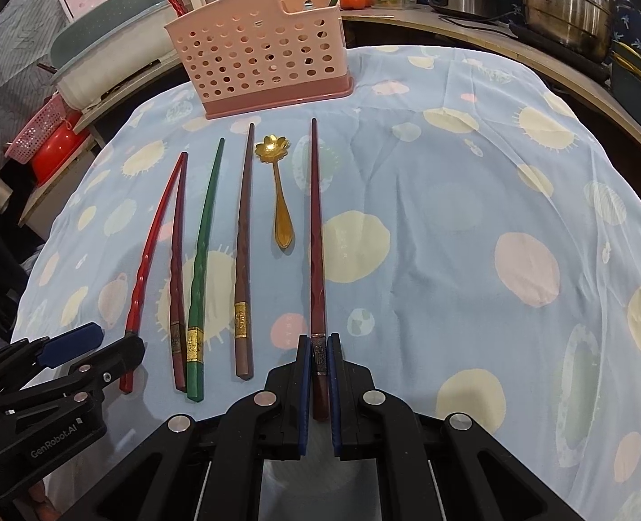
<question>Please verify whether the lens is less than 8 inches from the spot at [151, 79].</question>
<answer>No</answer>
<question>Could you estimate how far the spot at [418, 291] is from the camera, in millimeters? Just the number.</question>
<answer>132</answer>
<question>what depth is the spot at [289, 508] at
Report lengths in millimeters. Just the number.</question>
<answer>84</answer>
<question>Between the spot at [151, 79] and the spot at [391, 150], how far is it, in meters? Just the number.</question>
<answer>0.657</answer>
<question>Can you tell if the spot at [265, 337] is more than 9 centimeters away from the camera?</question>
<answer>Yes</answer>
